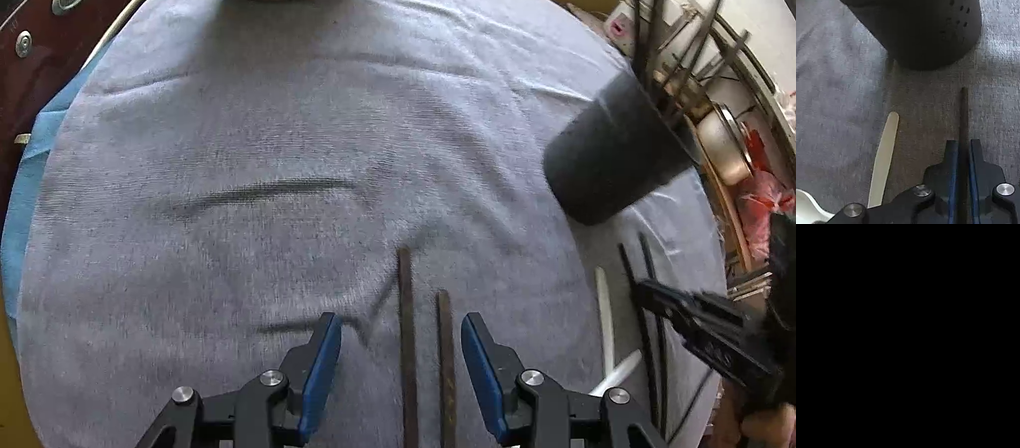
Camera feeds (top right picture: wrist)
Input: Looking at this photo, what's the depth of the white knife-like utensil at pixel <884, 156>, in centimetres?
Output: 14.6 cm
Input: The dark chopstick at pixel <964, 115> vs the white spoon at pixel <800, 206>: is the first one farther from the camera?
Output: No
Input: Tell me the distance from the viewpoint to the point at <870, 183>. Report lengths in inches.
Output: 5.8 in
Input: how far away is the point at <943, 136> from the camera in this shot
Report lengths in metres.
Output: 0.136 m
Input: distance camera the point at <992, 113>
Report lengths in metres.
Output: 0.128 m
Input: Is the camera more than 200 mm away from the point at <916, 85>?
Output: No
